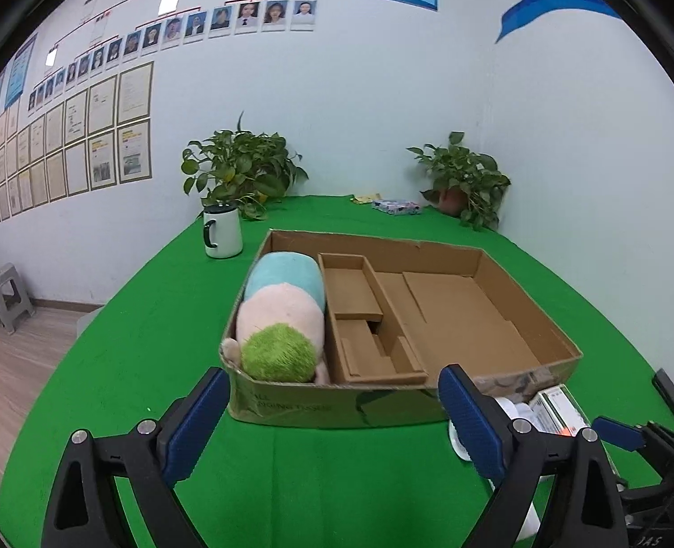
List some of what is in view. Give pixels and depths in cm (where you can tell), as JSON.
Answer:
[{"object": "cardboard box", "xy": [525, 372]}, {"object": "potted plant", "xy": [238, 167], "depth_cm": 92.0}, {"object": "small packet", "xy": [396, 206], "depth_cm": 99.6}, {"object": "white mug", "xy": [222, 237], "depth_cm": 53.8}]

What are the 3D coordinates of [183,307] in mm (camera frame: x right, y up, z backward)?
(-230, -49, -363)

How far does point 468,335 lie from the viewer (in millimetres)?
361

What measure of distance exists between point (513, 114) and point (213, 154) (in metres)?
1.26

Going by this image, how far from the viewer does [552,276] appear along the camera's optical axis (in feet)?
2.04

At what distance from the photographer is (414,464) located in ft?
0.64

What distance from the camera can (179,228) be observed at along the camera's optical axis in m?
1.28

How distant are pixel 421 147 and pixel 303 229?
81.7 cm

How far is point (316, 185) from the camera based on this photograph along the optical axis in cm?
124.9

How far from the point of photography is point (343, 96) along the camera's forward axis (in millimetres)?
1052

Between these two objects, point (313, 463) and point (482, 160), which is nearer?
point (313, 463)

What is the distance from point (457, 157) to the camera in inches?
39.87

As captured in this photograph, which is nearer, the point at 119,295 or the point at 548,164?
the point at 119,295

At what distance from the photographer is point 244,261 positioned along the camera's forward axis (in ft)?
1.74

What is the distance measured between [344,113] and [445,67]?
1.875 feet

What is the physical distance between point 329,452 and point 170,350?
22.2cm

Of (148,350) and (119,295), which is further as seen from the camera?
(119,295)

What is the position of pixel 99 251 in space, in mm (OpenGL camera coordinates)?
(-1532, 171, -1273)
